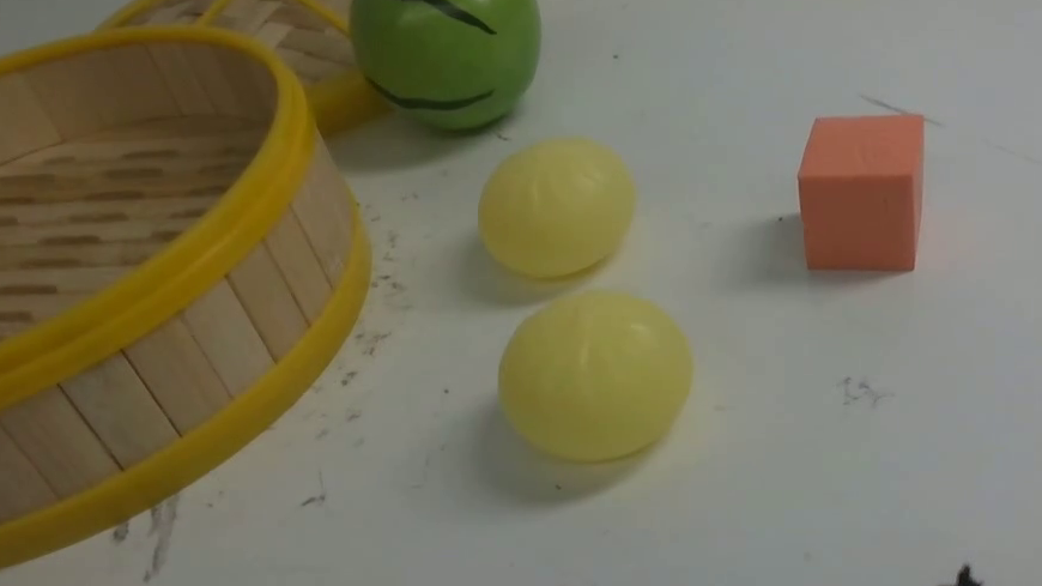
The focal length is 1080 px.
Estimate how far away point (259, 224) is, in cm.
32.3
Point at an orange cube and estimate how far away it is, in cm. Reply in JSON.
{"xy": [862, 161], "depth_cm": 32.1}
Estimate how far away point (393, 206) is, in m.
0.42
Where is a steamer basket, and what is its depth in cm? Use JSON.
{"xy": [117, 251], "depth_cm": 38.3}
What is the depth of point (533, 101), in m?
0.46
